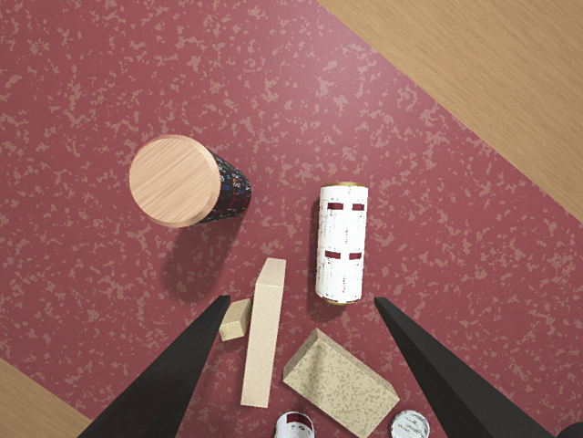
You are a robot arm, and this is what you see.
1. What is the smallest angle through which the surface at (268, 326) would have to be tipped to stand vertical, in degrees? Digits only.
90
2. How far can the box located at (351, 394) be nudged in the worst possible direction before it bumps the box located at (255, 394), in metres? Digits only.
0.03
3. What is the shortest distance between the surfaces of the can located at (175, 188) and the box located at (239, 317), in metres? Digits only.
0.11
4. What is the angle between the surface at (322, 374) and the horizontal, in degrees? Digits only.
0
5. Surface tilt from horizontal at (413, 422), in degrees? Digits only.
0
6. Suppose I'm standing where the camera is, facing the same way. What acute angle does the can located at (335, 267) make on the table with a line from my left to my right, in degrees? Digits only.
88
